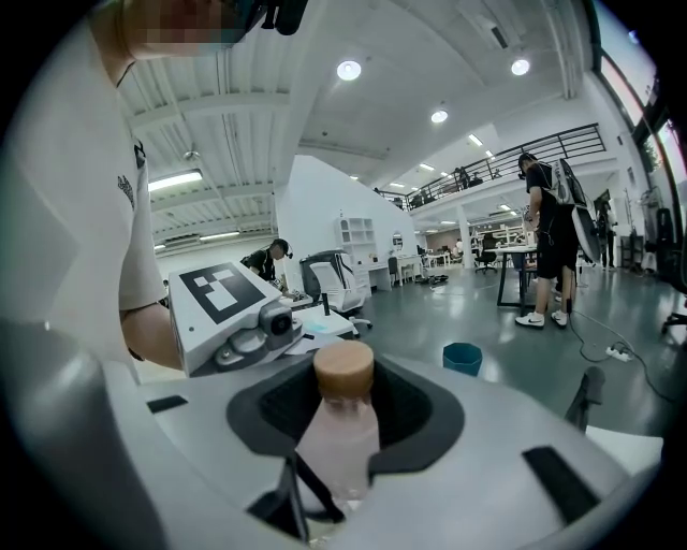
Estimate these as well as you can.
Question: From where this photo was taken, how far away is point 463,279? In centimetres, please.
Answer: approximately 362.7 cm

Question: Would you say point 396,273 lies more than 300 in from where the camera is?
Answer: no

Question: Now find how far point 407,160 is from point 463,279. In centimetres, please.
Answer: approximately 601.3 cm

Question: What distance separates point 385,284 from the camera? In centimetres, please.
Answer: approximately 406.2 cm

